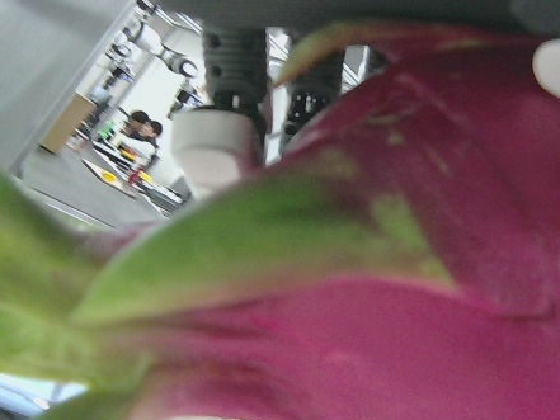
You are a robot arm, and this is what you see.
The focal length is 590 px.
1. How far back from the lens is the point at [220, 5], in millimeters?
about 100 millimeters
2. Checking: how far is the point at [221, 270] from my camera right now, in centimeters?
about 9.9 centimeters
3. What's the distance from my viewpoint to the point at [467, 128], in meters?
about 0.091 meters
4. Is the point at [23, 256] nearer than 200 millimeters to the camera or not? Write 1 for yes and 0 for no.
1
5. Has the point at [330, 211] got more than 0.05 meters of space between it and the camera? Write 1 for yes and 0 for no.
1
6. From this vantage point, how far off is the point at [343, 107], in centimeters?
about 10.3 centimeters
